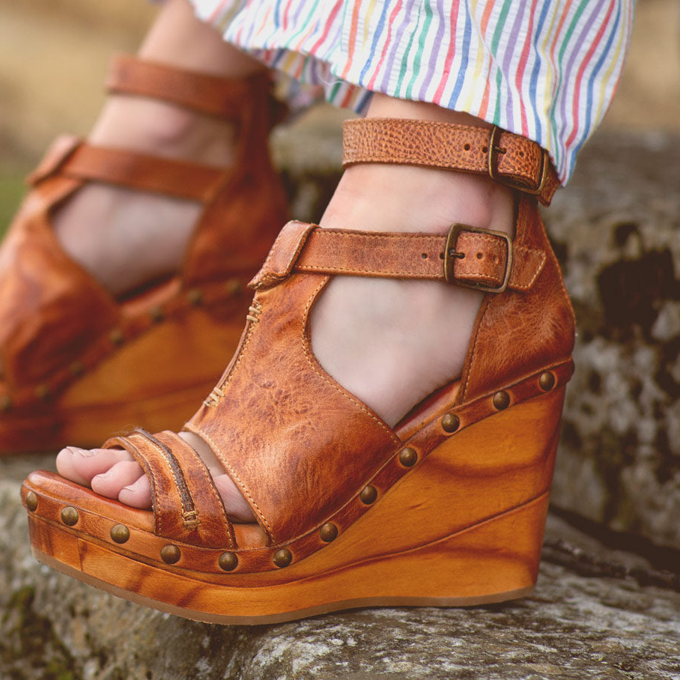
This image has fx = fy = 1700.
1. Under 0.29 metres from the camera, the brown wedge sandal at (337, 447)? True or false?
false
2. How far is the leather upper at (305, 404) from where the picture was taken, in m?
Around 0.701 metres.
3. Say the depth of the surface at (572, 129). Use m.
Depth: 0.716 metres.
4. Figure out whether the surface at (676, 293) or the wooden platform sole at (371, 547) is nearer the camera.
That would be the wooden platform sole at (371, 547).
5. Estimate the distance from the camera to the metal buckle at (506, 177). Use m.
The depth is 0.706 metres.
6. How much distance separates the camera from the surface at (501, 456), in m?
The camera is 0.722 metres from the surface at (501, 456).
